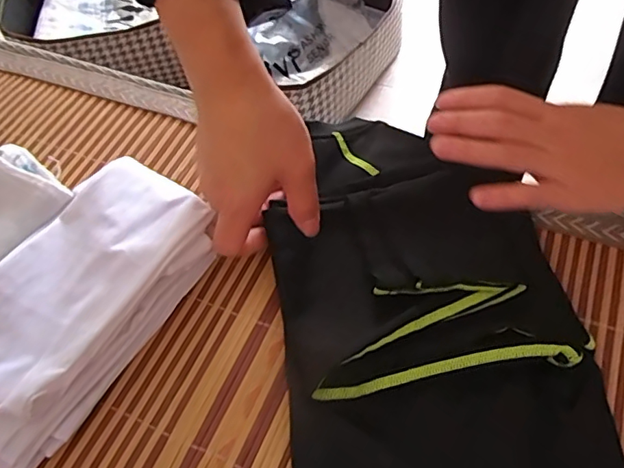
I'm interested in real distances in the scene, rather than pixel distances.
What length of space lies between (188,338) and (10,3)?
110.7cm

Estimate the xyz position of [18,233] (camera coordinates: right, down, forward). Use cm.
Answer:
(-18.5, -0.1, 34.2)

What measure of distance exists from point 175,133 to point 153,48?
72.8 cm

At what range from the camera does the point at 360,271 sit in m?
0.34

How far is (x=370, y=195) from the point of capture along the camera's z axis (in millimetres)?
366

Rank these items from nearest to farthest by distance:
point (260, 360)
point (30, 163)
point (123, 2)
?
point (260, 360), point (30, 163), point (123, 2)

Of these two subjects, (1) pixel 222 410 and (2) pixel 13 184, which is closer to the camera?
(1) pixel 222 410

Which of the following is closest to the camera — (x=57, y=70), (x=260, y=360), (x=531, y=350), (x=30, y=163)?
(x=531, y=350)

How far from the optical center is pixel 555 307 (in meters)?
0.32

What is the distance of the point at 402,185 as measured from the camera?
366 millimetres

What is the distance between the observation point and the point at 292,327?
33.2 cm

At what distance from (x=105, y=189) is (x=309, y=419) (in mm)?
193

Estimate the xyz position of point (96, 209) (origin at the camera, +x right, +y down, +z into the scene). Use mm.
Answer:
(-137, -17, 343)

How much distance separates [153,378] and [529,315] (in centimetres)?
22.7

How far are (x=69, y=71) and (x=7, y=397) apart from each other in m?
0.30

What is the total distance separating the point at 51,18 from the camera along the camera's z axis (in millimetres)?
1136

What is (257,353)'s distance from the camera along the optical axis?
333 mm

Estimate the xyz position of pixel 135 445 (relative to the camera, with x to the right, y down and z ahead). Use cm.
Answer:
(-9.7, 11.7, 30.8)

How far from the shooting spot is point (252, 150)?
0.29 m

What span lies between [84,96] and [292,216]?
24.4cm

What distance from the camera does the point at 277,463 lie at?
0.979 ft

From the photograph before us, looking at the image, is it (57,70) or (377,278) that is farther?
(57,70)
